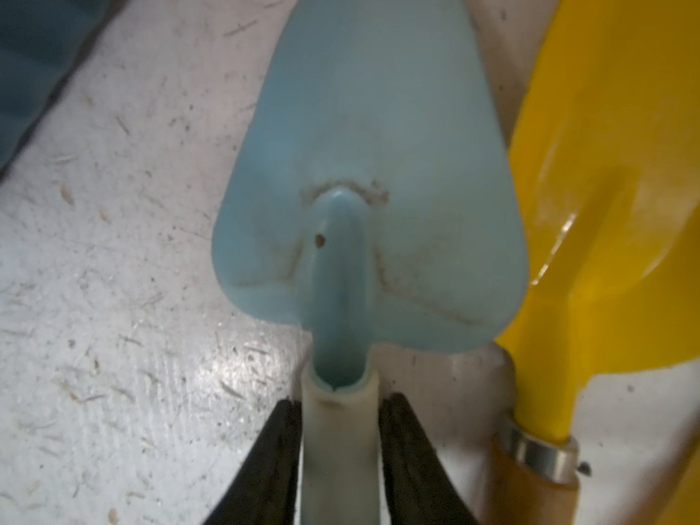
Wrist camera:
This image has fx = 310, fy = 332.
Determine whether the pale-blue plastic trowel near [388, 191] lies to the right or left of the gripper in image coordinates. Right.
To get the pale-blue plastic trowel near [388, 191] over to the yellow plastic scoop near [642, 145], would it have to go right or left in the image? Right.
